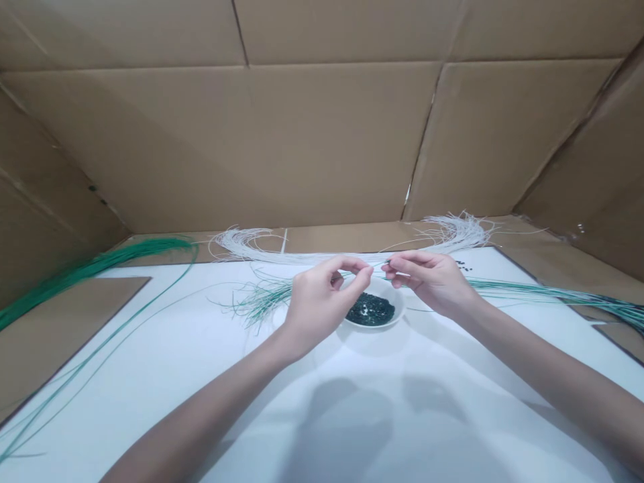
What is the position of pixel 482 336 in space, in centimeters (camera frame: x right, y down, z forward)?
(16.2, 12.7, 20.9)

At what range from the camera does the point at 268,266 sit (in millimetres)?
473

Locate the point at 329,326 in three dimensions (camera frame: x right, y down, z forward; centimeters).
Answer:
(0.7, 9.5, 18.1)

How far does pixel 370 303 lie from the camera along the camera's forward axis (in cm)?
36.4

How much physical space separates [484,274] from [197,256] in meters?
0.637

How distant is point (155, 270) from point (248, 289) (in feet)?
0.813

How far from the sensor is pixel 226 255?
1.680 feet

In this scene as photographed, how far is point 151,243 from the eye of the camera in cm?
57.5

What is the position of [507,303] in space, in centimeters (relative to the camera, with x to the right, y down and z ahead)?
(31.9, 14.0, 35.2)

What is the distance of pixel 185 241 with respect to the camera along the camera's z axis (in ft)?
1.880

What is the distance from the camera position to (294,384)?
268mm

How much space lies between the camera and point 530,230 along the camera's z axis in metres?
0.548

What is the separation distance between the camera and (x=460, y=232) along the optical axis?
1.743 ft

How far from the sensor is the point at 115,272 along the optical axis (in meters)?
0.482

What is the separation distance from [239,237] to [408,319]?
46.3cm

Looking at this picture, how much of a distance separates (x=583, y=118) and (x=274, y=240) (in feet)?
2.559
